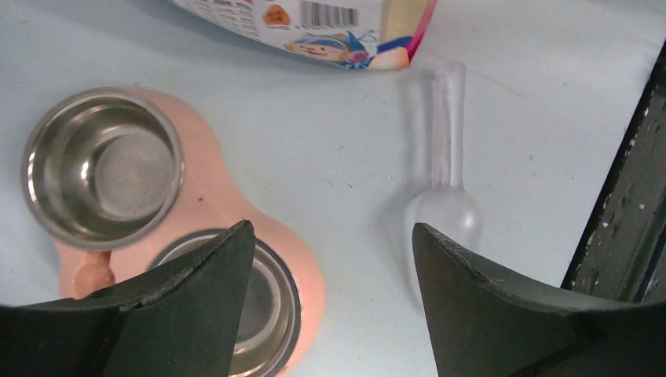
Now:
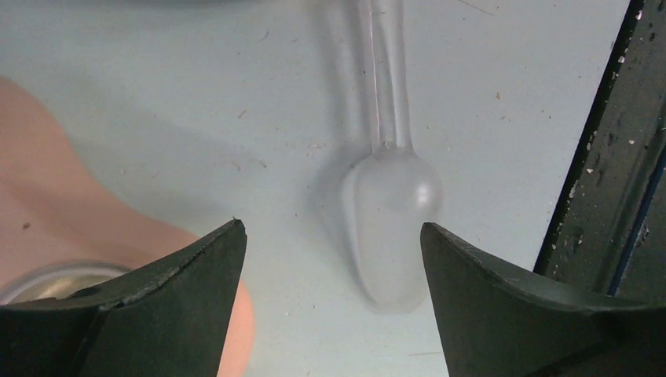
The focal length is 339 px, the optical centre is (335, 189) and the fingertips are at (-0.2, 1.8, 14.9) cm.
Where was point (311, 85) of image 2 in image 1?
[392, 134]
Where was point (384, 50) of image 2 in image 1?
[448, 116]
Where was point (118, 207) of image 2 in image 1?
[245, 202]
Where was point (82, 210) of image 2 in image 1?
[227, 197]
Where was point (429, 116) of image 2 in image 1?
[477, 166]
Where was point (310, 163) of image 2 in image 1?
[384, 189]
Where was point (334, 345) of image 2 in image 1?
[382, 335]
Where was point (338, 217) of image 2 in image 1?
[400, 232]
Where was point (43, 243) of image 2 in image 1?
[209, 212]
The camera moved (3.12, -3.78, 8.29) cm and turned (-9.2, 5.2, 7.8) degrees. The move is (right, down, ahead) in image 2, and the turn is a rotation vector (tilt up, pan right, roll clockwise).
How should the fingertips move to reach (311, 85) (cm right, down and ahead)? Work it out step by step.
Same point in image 1: (392, 134)
Lens distortion: small
With the camera's turn undone = (392, 134) rotated by (9.2, -5.2, -7.8) degrees = (351, 72)
Parallax in x = 351 - 311 = 40 px
Pixels from centre = 351 - 335 = 16 px
Depth = (focal length * move right - pixels from centre * move ahead) / parallax = (339 * 3.12 - 16 * 8.29) / 40 = (1057.68 - 132.64) / 40 = 925.04 / 40 = 23.1 cm
Right of the camera = (x - centre x) * depth / focal length = (311 - 335) * 23.1 / 339 = -1.6 cm
Down from the camera = (y - centre y) * depth / focal length = (85 - 189) * 23.1 / 339 = -7.1 cm
From the fingertips = (right, down, depth) - fingertips = (-1.6, -7.1, 23.1) - (-0.2, 1.8, 14.9) = (-1.4, -8.9, 8.2) cm
Would the fingertips close on that exact spot? no
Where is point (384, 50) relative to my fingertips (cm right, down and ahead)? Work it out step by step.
Same point in image 1: (448, 116)
Lens distortion: small
With the camera's turn undone = (448, 116) rotated by (9.2, -5.2, -7.8) degrees = (405, 46)
Parallax in x = 405 - 384 = 21 px
Pixels from centre = 405 - 335 = 70 px
Depth = (focal length * move right - pixels from centre * move ahead) / parallax = (339 * 3.12 - 70 * 8.29) / 21 = (1057.68 - 580.3) / 21 = 477.38 / 21 = 22.7 cm
Right of the camera = (x - centre x) * depth / focal length = (384 - 335) * 22.7 / 339 = 3.3 cm
Down from the camera = (y - centre y) * depth / focal length = (50 - 189) * 22.7 / 339 = -9.3 cm
From the fingertips = (right, down, depth) - fingertips = (3.3, -9.3, 22.7) - (-0.2, 1.8, 14.9) = (3.5, -11.1, 7.8) cm
Would the fingertips close on that exact spot? no
